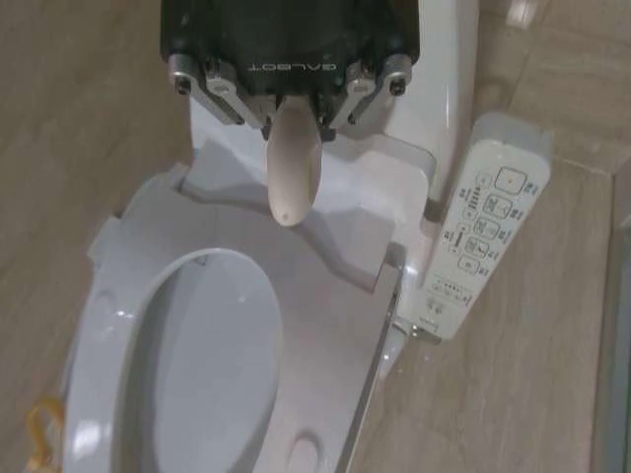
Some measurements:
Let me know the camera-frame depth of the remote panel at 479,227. 32.5 cm
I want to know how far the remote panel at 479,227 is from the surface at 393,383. 40.7 cm
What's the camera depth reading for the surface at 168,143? 84.1 cm
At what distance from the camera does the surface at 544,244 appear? 70.7 cm
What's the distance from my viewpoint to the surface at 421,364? 65.8 cm
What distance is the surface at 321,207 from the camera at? 46.6 cm
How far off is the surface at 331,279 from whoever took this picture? 40.0 cm
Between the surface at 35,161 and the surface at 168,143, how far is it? 30.0 cm
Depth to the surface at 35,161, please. 58.2 cm
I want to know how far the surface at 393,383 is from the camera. 65.3 cm
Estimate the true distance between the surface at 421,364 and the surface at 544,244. 34.7 cm
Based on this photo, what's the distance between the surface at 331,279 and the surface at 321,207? 9.7 cm
